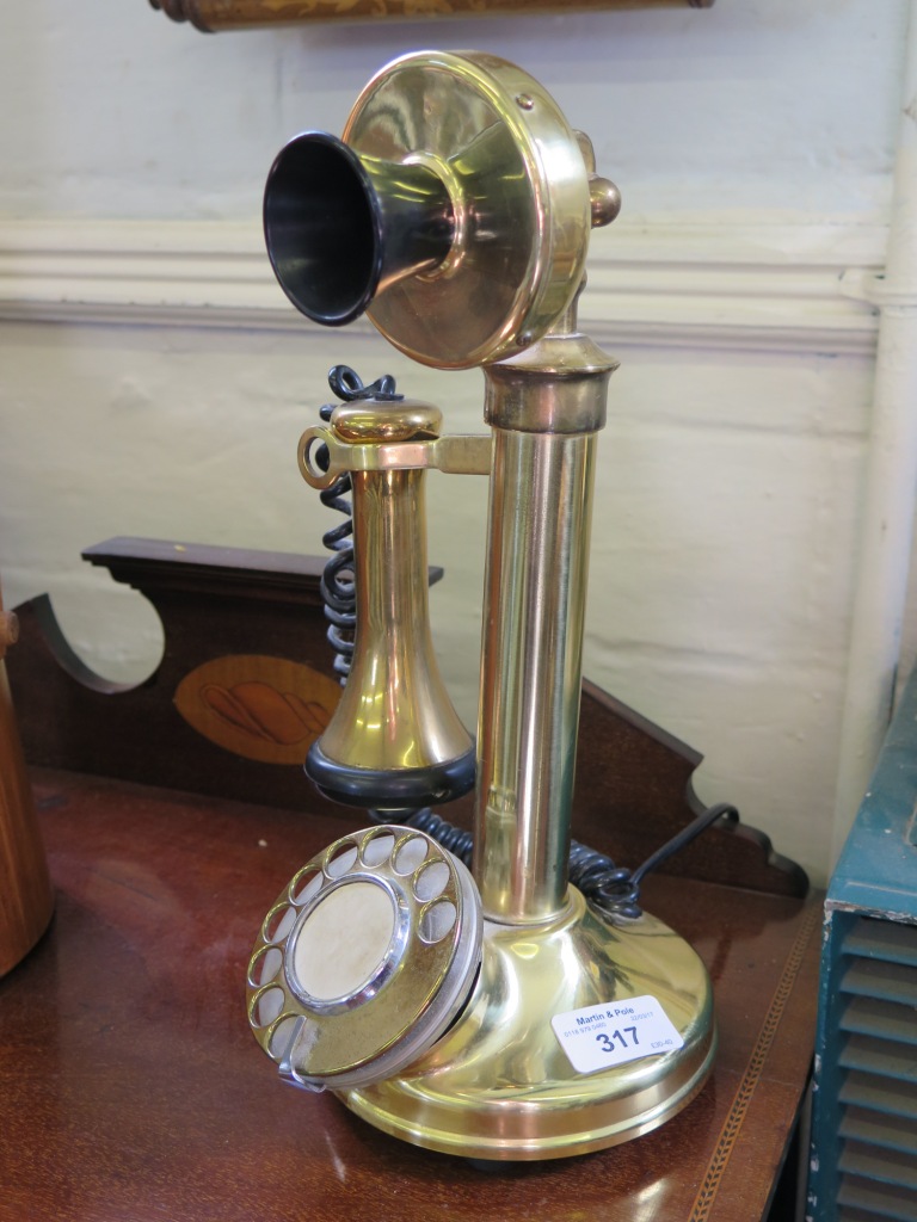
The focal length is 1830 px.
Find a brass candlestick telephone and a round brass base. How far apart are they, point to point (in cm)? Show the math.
Brass candlestick telephone: pixel (386, 900), depth ≈ 53.8 cm
Round brass base: pixel (528, 1060), depth ≈ 52.4 cm
Offset in the image plane ≈ 6.0 cm
Depth offset = 53.8 - 52.4 = 1.4 cm
Distance = √(offset in the image plane² + depth offset²) = √(6.0² + 1.4²) = 6.2 cm
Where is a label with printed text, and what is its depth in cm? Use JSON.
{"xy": [615, 1032], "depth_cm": 53.5}
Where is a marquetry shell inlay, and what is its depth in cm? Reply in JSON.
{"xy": [258, 705], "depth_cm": 74.4}
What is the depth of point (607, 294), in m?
0.706
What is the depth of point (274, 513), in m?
0.818
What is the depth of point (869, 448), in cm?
67.8
